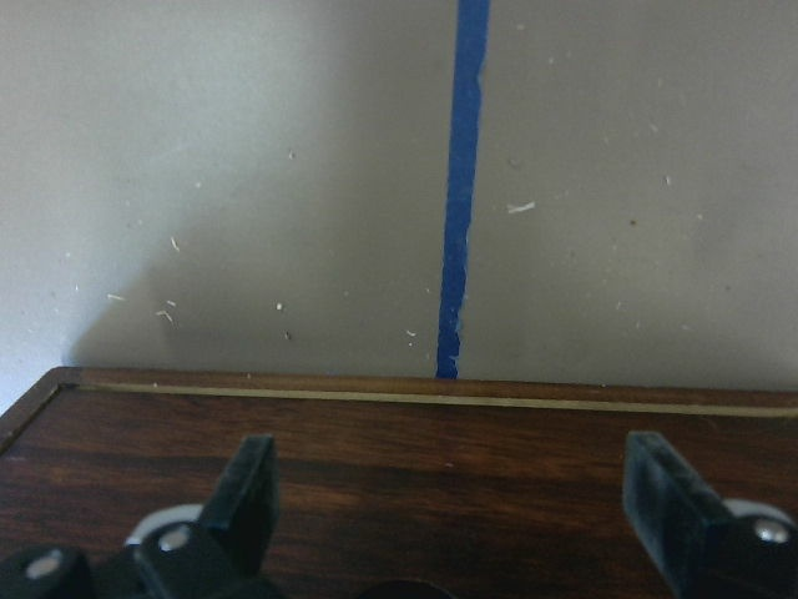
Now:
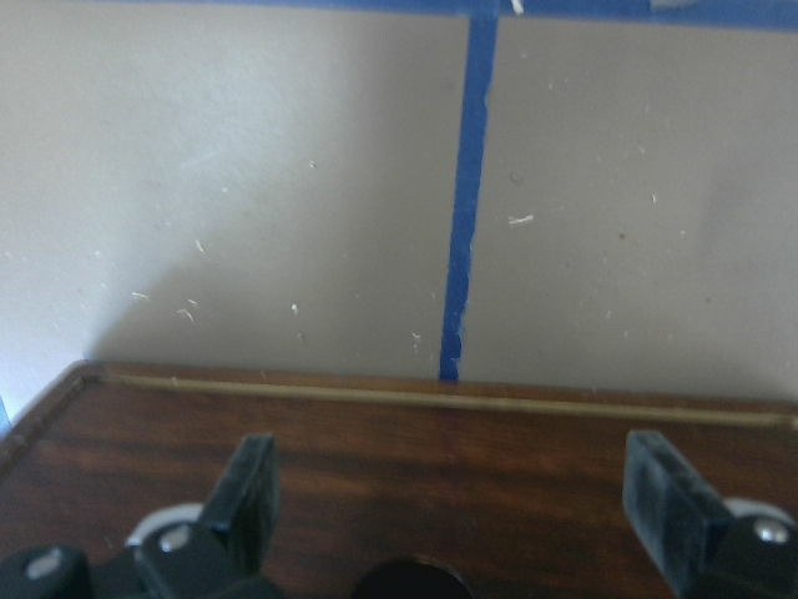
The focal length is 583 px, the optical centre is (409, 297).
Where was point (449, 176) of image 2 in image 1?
[440, 163]
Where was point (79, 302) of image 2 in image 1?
[52, 306]
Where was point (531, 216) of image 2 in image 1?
[532, 204]
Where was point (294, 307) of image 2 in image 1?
[279, 306]
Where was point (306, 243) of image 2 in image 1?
[289, 239]
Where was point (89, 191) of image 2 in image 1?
[53, 189]
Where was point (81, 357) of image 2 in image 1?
[58, 363]
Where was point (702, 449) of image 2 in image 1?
[718, 449]
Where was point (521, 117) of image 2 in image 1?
[518, 97]
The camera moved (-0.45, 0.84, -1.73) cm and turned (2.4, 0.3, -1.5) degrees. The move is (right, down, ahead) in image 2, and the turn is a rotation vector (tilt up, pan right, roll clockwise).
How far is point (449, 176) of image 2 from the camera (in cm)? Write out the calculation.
In image 1: (440, 163)
Lens distortion: small
With the camera's turn undone = (440, 163) rotated by (-2.4, -0.3, 1.5) degrees = (440, 189)
Shift in y = 189 - 176 = 13 px
Pixels from centre = 189 - 297 = -108 px
Depth = (focal length × move down - pixels from centre × move ahead) / shift = (583 × 0.84 - (-108) × (-1.73)) / 13 = (489.72 - 186.84) / 13 = 302.88 / 13 = 23.3 cm
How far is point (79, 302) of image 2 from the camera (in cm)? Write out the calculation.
In image 1: (52, 306)
Lens distortion: small
With the camera's turn undone = (52, 306) rotated by (-2.4, -0.3, 1.5) degrees = (47, 321)
Shift in x = 47 - 79 = -32 px
Pixels from centre = 47 - 409 = -362 px
Depth = (focal length × move right - pixels from centre × move ahead) / shift = (583 × (-0.45) - (-362) × (-1.73)) / (-32) = (-262.35 - 626.26) / (-32) = -888.61 / (-32) = 27.8 cm
